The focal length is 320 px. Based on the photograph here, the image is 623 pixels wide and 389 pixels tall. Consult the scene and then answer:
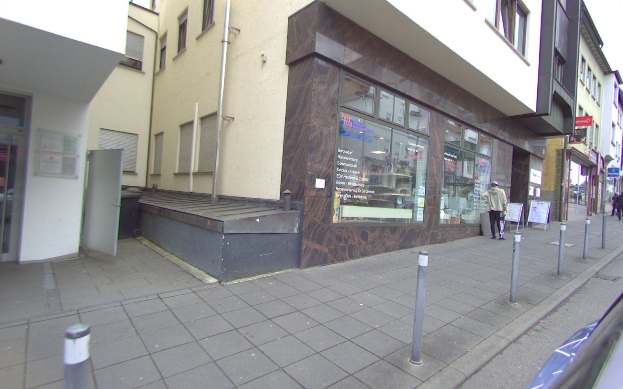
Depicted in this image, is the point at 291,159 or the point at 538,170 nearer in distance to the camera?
the point at 291,159

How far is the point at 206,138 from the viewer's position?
895 centimetres

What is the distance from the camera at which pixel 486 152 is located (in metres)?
10.7

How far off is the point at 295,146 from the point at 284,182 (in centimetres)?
69

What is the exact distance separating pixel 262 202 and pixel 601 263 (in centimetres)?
733

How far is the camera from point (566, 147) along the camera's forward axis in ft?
52.9

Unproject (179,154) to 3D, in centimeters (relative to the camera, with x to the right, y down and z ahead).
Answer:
(-423, -116, 1067)

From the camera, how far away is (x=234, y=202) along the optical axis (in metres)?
7.29

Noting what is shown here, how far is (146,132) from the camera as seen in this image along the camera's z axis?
43.6ft

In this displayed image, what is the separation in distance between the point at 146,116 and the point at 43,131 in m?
8.14

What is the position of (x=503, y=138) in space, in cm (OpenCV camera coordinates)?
(658, -169, 1080)

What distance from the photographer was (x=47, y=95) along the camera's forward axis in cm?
568

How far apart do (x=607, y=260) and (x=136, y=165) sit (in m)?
15.1

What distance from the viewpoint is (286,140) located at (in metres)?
5.91

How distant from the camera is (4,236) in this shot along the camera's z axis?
5.54 meters

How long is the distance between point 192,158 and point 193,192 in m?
0.96

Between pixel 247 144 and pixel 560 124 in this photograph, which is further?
pixel 560 124

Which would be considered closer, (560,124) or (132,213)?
(132,213)

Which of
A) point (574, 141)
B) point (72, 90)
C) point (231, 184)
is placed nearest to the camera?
point (72, 90)

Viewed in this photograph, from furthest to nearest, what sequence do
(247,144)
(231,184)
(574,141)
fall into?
(574,141), (231,184), (247,144)

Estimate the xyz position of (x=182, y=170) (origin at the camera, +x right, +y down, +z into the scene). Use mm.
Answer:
(-4018, -632, 10373)

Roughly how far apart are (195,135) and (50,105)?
3.90 metres

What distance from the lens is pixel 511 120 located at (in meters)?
11.2
